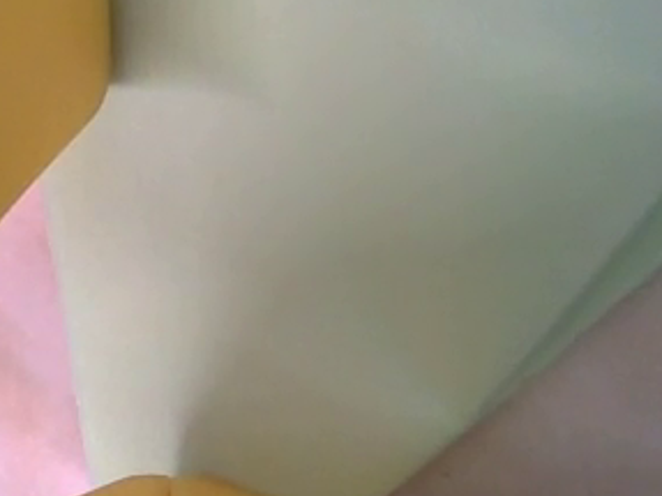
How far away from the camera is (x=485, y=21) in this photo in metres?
0.07

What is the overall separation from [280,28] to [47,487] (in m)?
0.06

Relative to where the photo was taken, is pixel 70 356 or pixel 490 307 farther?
pixel 70 356

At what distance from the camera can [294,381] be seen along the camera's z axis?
85 mm

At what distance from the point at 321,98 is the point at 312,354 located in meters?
0.02

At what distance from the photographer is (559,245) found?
0.07 m

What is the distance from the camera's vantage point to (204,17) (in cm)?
7.9

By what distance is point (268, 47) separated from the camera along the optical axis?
76 millimetres

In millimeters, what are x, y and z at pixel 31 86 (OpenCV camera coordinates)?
(-24, -13, 70)

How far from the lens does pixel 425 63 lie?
0.232 ft

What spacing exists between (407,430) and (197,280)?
0.077 ft

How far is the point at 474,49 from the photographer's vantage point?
6.9cm

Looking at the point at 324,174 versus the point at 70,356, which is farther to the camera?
the point at 70,356

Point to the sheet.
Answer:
[467,74]

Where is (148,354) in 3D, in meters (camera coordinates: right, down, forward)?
(-0.019, 0.011, 0.092)

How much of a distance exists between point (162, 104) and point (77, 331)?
0.094 ft

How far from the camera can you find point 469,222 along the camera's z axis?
0.239 ft
